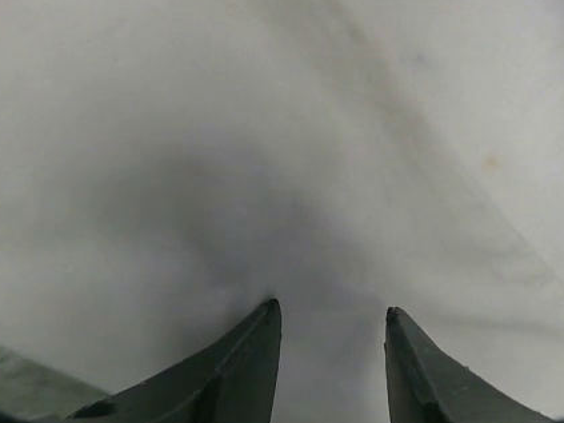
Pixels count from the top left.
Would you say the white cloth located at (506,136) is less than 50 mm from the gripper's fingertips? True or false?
False.
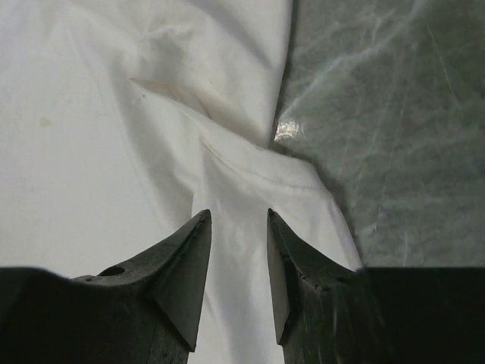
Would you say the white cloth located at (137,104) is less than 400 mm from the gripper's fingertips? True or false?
True.
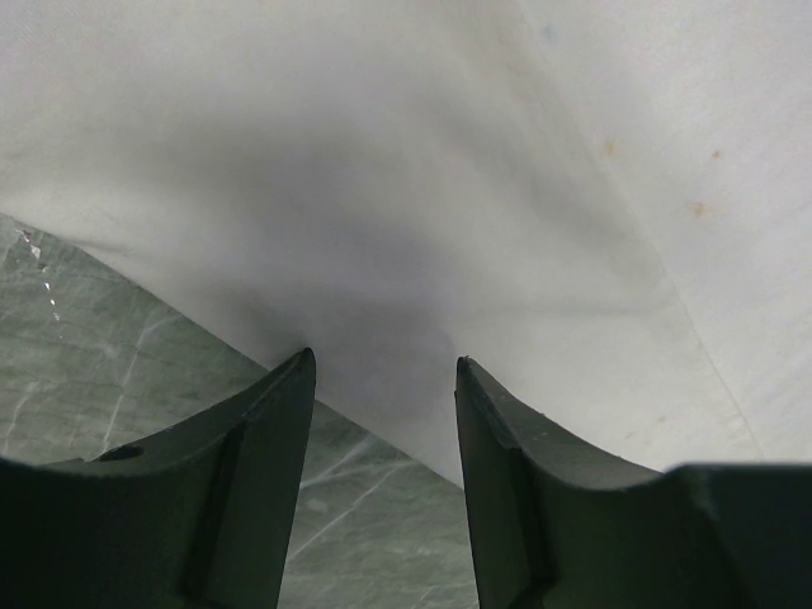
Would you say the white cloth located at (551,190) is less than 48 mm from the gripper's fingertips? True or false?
False.
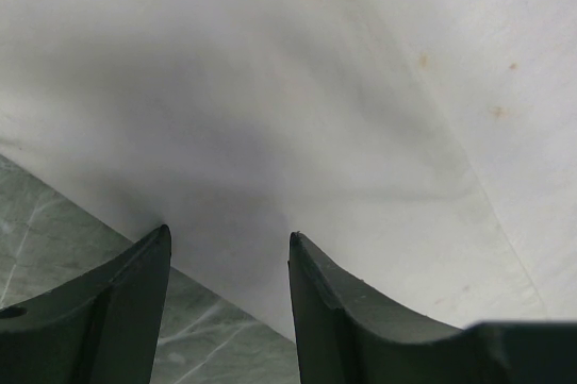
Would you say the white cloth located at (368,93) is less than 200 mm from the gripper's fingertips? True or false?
True.
